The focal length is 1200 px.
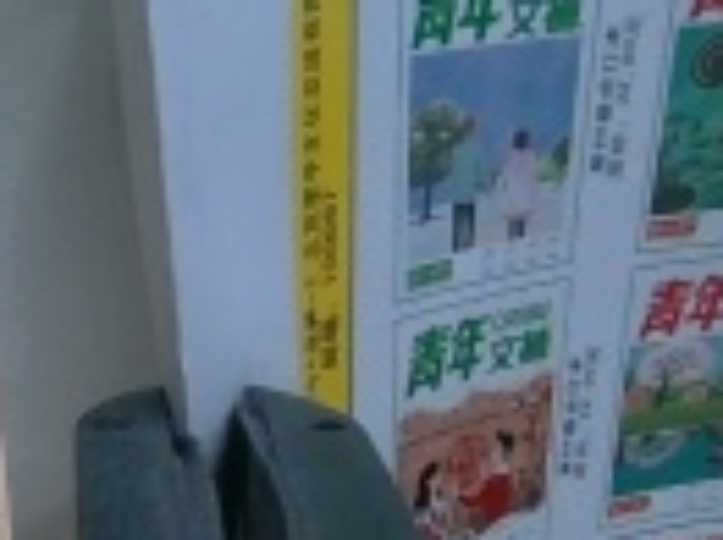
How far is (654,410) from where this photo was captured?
6.75 inches

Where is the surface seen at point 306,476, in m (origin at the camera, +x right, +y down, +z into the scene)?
(-0.004, 0.015, 0.090)

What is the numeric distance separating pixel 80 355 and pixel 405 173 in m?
0.039

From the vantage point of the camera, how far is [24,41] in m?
0.096

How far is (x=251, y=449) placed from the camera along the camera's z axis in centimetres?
9.7

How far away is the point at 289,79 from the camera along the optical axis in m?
0.108

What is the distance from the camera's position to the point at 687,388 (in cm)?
17.2

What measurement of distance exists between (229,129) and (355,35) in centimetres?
1.8

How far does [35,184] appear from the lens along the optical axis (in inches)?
3.93

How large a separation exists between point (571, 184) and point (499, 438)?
33 mm

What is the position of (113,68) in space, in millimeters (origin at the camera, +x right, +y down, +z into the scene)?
(-20, -16, 99)

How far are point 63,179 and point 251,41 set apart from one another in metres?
0.019

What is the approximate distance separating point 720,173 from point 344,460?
0.269 feet

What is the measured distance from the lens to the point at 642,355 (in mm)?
166

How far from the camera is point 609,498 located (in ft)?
0.566

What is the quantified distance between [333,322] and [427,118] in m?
0.022

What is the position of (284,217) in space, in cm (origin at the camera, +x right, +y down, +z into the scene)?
(-0.7, -0.5, 11.3)

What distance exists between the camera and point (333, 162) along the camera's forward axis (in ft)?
0.386
